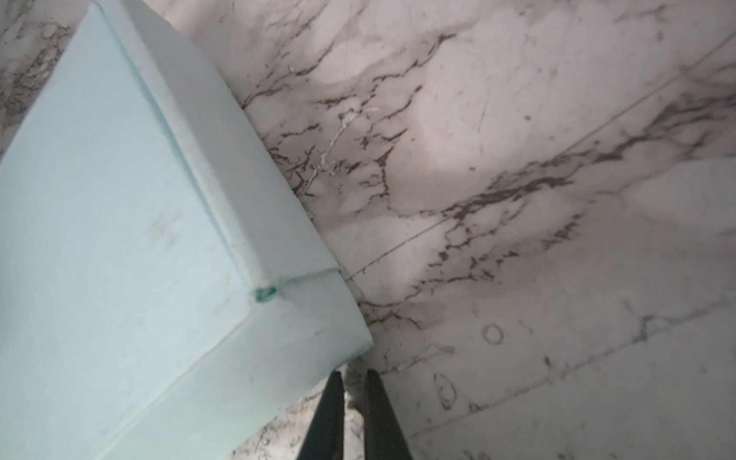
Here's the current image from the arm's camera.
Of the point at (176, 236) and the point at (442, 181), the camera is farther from the point at (442, 181).
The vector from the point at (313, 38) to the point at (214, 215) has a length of seventy-seven millimetres.
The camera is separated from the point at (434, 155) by ninety-two millimetres.
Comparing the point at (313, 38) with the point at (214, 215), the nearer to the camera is the point at (214, 215).
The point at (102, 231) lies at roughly seventy-nine millimetres from the camera.
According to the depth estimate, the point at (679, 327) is seventy-five millimetres from the camera.
